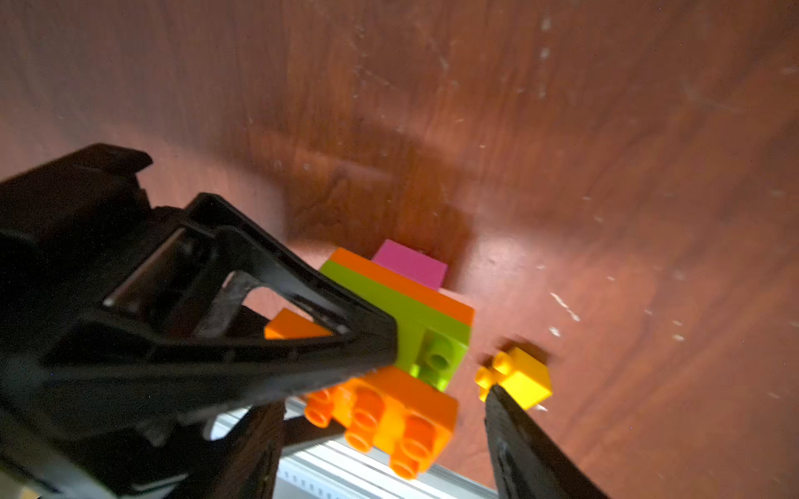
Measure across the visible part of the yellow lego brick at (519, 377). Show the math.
True span ≈ 3.7 cm
Edges: (480, 391), (547, 369)
Span in the image = √((547 − 480)² + (391 − 369)²) = 71 px
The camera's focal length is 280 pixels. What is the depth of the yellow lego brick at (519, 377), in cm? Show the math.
Distance from the camera = focal length × true span / span in the image = 280 × 3.7 / 71 = 14.6 cm
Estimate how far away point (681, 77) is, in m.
0.09
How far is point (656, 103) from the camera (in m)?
0.09
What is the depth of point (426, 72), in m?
0.10
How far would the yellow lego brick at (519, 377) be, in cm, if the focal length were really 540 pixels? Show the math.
Distance from the camera = focal length × true span / span in the image = 540 × 3.7 / 71 = 28.1 cm
